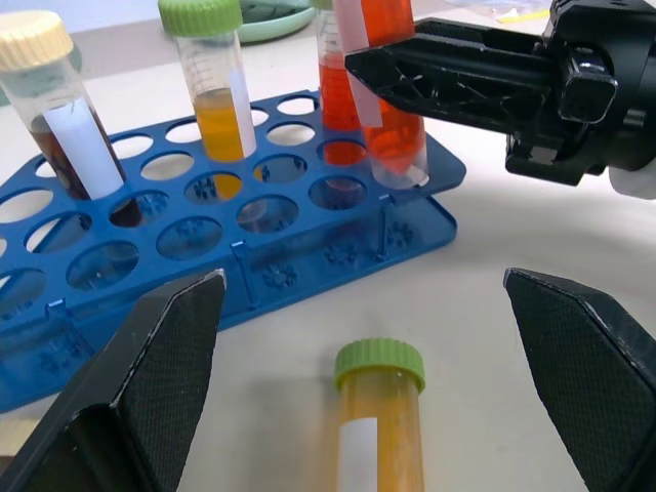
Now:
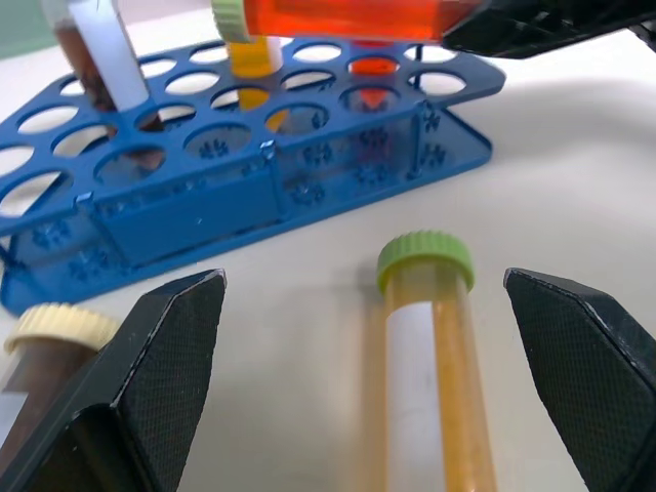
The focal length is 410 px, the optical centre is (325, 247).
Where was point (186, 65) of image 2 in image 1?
[161, 145]
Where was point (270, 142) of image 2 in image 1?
[240, 243]
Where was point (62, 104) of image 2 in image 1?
[36, 188]
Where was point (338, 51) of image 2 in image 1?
[311, 134]
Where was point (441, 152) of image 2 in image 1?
[408, 231]
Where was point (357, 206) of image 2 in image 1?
[326, 289]
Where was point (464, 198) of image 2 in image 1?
[429, 281]
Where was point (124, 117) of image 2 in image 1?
[98, 206]
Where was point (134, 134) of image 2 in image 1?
[108, 228]
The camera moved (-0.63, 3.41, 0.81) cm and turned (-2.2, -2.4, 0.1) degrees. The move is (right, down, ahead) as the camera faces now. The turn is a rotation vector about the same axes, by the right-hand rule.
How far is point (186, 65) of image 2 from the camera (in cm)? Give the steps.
Same point in image 1: (161, 145)
Lens distortion: small
Without the rotation = (161, 145) rotated by (2.2, 2.4, -0.1) degrees = (179, 130)
Shift in y = 130 - 65 = 65 px
Pixels from centre = 130 - 247 = -117 px
Depth = (focal length · move down - pixels from centre · move ahead) / shift = (410 · 3.41 - (-117) · 0.81) / 65 = (1398.1 - (-94.77)) / 65 = 1492.87 / 65 = 23.0 cm
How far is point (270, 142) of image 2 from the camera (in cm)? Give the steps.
Same point in image 1: (240, 243)
Lens distortion: small
Without the rotation = (240, 243) rotated by (2.2, 2.4, -0.1) degrees = (258, 227)
Shift in y = 227 - 142 = 85 px
Pixels from centre = 227 - 247 = -20 px
Depth = (focal length · move down - pixels from centre · move ahead) / shift = (410 · 3.41 - (-20) · 0.81) / 85 = (1398.1 - (-16.2)) / 85 = 1414.3 / 85 = 16.6 cm
